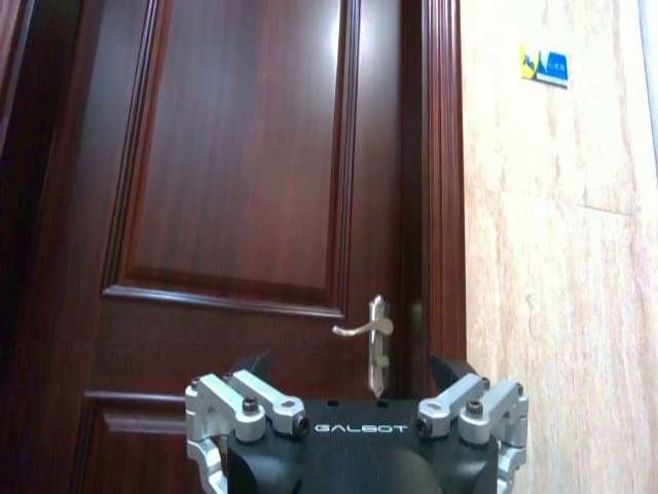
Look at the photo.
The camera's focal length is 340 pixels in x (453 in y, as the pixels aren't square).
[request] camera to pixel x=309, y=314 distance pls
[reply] 24.5 in
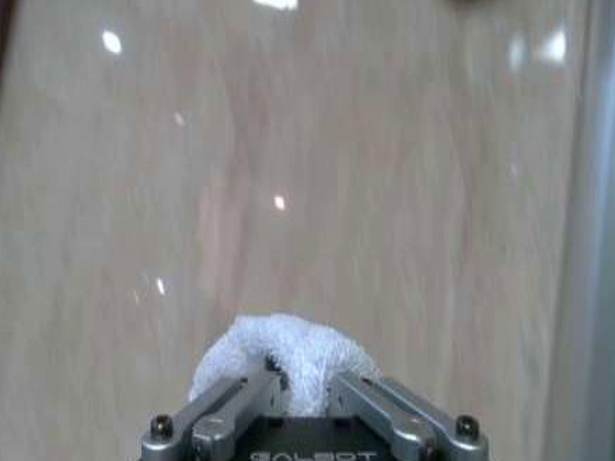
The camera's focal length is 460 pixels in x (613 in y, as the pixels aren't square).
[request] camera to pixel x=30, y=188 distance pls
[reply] 14.4 in
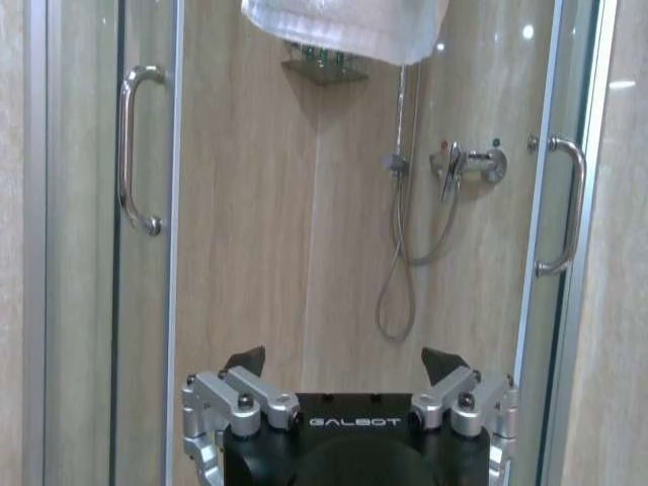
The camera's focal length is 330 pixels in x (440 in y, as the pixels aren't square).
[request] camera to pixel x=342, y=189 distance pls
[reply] 34.7 in
